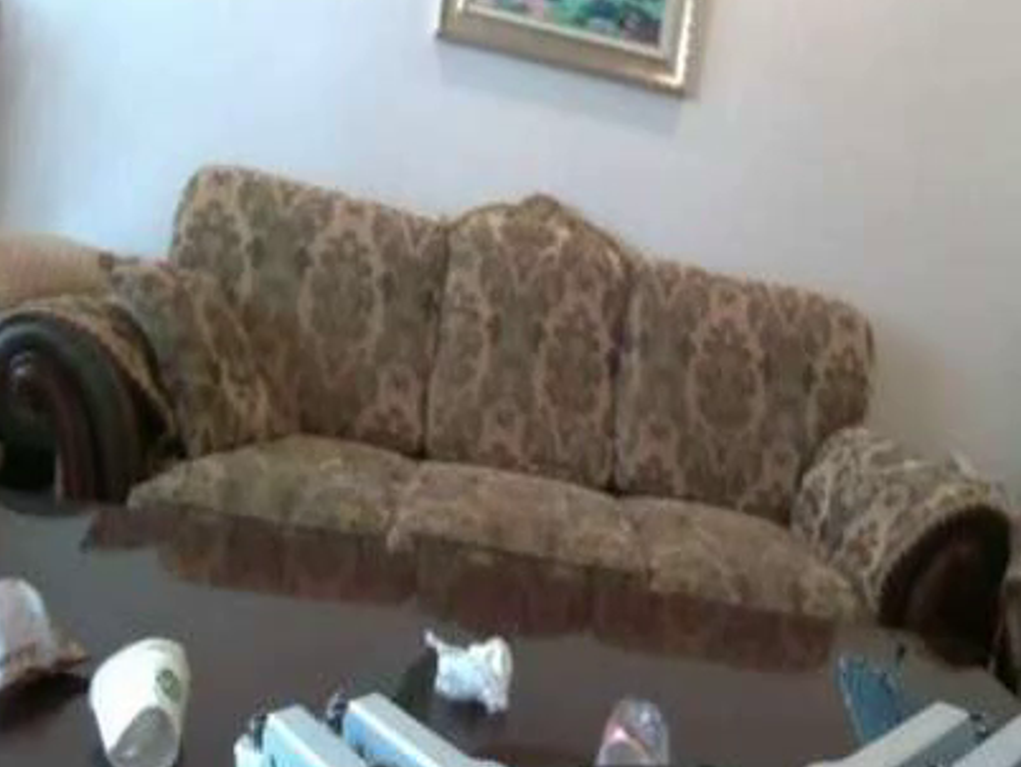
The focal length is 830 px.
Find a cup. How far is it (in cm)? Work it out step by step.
Pixel: (143, 702)
Edge pixels: (92, 711), (186, 711)
Apparent size = 186 - 92 = 94 px
Physical size ≈ 8.3 cm
Distance from the camera = focal length * physical size / apparent size = 830 * 8.3 / 94 = 73.3 cm
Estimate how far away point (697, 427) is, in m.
2.424
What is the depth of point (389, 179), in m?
2.650
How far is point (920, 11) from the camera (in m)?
2.766
